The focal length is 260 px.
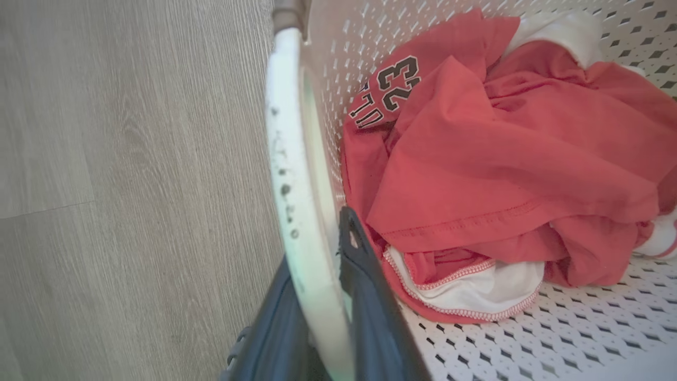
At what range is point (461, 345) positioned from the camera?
15.2 cm

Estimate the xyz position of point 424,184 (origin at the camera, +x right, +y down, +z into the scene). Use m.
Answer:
(0.050, 0.002, 0.148)

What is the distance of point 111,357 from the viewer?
1.165 ft

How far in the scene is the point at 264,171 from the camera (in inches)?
13.69

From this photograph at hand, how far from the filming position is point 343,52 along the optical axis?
0.483 ft

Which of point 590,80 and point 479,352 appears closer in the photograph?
point 479,352

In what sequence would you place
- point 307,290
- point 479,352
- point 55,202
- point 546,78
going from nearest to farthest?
point 307,290 → point 479,352 → point 546,78 → point 55,202

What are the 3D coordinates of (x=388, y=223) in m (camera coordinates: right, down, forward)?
(0.031, 0.026, 0.157)

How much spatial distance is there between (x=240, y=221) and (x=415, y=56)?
0.29 meters

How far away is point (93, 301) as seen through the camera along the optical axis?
34.8 centimetres

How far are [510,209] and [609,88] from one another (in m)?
0.13

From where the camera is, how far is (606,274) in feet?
0.52

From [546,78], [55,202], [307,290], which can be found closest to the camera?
[307,290]

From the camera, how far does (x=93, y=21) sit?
0.33 meters

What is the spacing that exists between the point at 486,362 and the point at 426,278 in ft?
0.18

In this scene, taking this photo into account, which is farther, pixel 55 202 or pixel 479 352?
pixel 55 202

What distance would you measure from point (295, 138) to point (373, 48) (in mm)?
129

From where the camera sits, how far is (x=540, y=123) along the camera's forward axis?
149 mm

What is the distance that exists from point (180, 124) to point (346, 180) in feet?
0.92

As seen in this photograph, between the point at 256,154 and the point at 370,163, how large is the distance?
0.712ft

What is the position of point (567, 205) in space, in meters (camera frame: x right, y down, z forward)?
(0.133, 0.015, 0.143)

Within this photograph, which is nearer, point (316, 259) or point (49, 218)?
point (316, 259)

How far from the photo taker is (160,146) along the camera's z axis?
33.9 cm
